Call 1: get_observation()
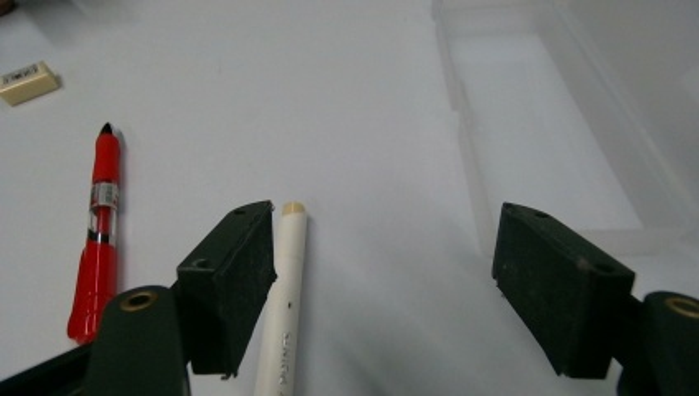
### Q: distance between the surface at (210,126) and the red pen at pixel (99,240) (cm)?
8.9

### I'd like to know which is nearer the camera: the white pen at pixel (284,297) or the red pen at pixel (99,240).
white pen

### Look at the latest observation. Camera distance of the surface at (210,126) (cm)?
21.8

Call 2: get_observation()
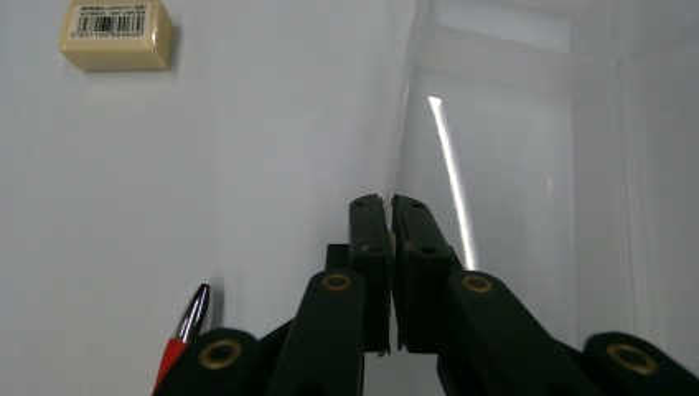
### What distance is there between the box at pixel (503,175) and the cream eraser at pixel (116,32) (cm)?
14.7

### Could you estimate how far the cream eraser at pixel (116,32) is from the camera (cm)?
12.6

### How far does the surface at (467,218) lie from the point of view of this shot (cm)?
12.2

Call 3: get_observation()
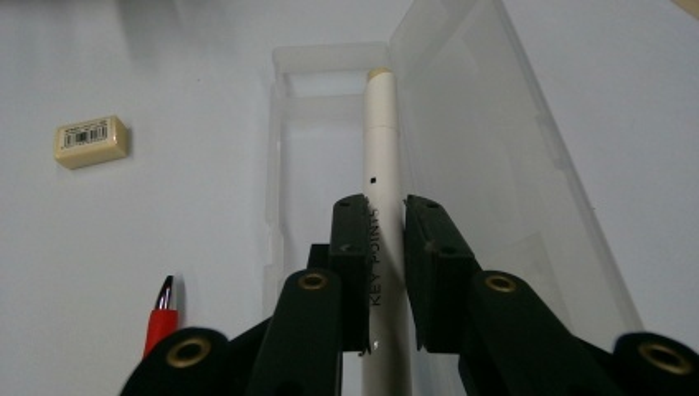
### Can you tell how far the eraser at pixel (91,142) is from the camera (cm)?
19.7

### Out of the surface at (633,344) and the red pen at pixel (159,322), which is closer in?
surface at (633,344)

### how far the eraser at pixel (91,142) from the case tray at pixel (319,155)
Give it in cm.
12.6

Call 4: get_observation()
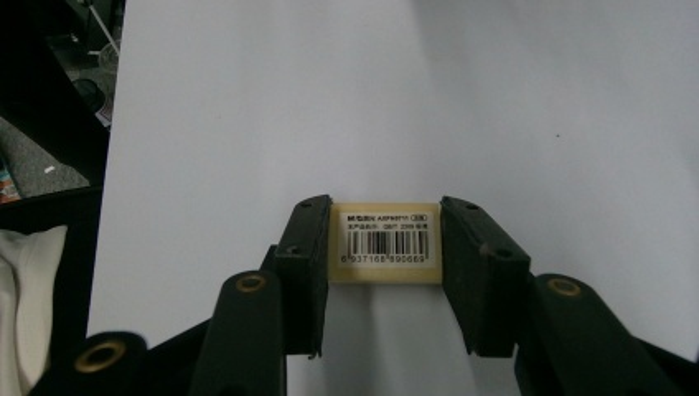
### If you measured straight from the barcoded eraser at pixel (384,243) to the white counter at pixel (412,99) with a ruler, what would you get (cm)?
5.9

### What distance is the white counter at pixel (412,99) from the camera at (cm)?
13.2

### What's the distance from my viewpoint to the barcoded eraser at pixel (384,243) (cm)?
10.2

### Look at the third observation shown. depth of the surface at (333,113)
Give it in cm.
22.2

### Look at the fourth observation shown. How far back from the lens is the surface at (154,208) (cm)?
12.3

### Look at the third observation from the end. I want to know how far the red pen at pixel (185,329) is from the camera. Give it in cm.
10.4

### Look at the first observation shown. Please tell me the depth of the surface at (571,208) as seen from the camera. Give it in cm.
15.8

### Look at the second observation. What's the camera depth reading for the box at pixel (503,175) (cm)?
12.8

